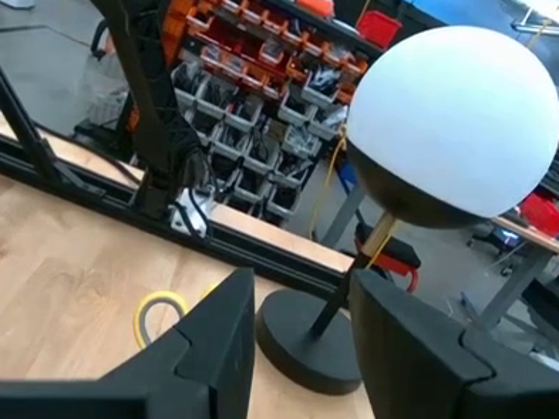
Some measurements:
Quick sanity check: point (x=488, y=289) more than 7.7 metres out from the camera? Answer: no
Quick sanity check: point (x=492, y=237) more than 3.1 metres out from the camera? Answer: yes
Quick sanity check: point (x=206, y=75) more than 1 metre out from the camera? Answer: yes
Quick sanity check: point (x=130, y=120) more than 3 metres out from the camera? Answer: no
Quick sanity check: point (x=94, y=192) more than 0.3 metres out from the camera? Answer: yes
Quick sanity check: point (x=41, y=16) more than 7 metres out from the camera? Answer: no
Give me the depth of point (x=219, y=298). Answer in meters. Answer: 0.08 metres
